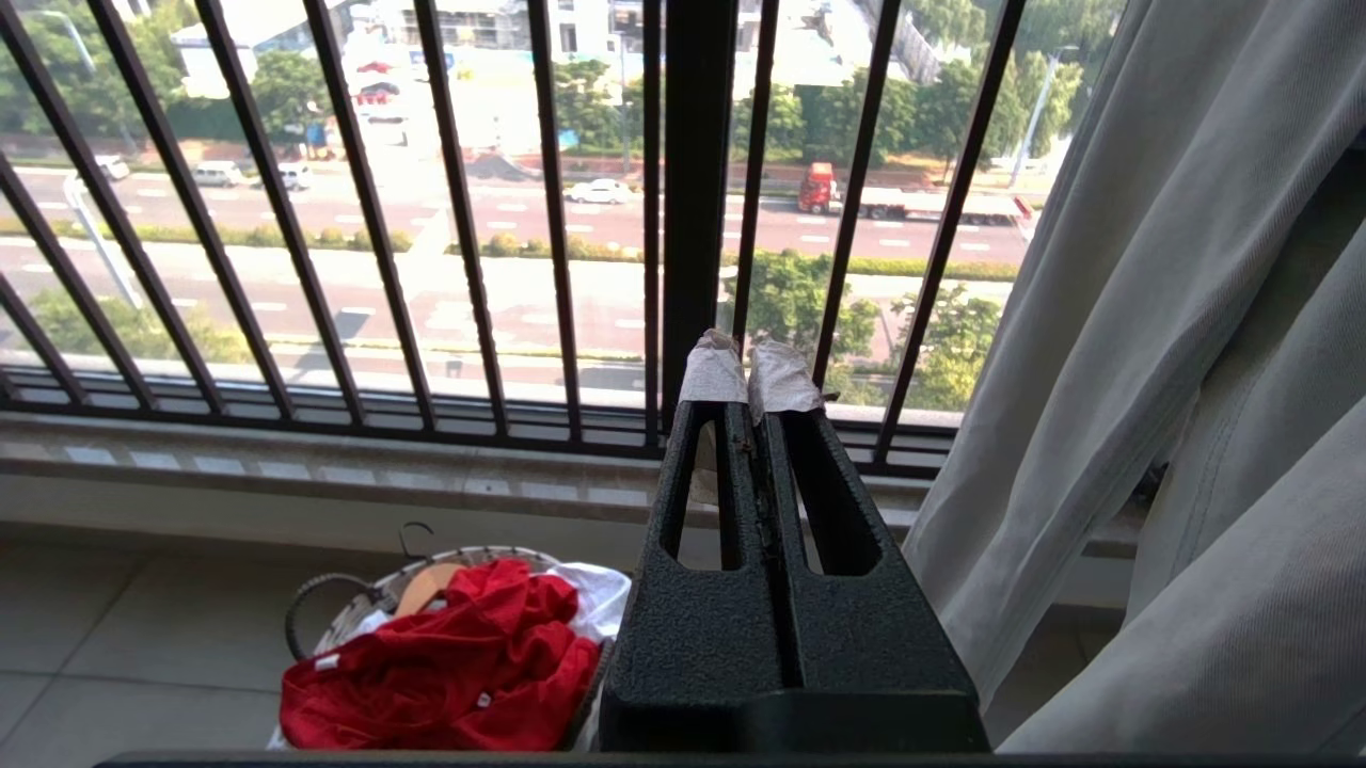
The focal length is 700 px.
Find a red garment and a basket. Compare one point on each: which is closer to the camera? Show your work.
Red garment: at (495, 646), depth ≈ 71.1 cm
Basket: at (381, 593), depth ≈ 82.8 cm
Comparison: 71.1 < 82.8
Answer: red garment
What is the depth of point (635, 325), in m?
1.117
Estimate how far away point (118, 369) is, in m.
1.234
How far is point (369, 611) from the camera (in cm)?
81.4
